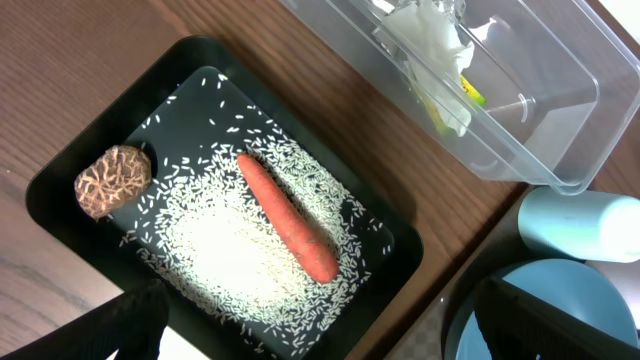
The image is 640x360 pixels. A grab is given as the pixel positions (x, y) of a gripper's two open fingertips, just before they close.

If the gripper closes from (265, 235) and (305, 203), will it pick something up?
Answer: Yes

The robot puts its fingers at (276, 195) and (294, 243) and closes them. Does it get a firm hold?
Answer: No

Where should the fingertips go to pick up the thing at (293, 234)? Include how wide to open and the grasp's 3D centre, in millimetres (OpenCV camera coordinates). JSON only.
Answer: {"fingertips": [[262, 234], [304, 201]], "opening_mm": 48, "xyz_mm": [-35, 34, 295]}

